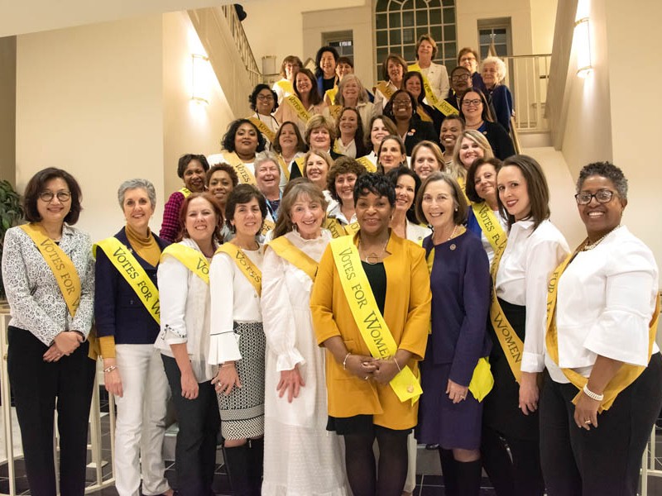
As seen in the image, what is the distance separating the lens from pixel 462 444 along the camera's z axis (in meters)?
2.07

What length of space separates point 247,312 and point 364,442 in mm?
740

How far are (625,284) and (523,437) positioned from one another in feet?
2.55

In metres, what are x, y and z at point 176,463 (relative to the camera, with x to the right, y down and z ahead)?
(-0.69, 0.97, 2.51)

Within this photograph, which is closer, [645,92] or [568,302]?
[568,302]

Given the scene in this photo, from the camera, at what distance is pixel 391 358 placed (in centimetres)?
210

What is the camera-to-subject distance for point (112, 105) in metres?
5.52

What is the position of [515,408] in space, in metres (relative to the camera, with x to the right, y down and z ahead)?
(0.69, 0.60, 2.07)

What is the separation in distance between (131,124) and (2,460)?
3.21 meters

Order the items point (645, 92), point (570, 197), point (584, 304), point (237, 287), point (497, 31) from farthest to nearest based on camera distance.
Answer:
point (497, 31), point (570, 197), point (645, 92), point (237, 287), point (584, 304)

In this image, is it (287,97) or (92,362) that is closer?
(92,362)

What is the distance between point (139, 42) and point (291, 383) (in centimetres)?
447

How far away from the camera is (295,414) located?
91.4 inches

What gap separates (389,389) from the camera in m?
2.14

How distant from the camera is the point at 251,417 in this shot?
2.41m

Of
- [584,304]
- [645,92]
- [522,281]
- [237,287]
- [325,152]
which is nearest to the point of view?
[584,304]

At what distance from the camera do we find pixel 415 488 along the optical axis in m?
2.86

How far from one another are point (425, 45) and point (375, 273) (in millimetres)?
4375

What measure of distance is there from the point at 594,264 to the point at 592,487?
67 cm

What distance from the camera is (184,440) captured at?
2461 mm

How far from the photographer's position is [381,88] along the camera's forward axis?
18.3ft

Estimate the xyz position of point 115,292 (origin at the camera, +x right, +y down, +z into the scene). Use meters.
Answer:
(-1.01, 0.21, 2.61)

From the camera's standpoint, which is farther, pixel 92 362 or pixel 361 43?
pixel 361 43
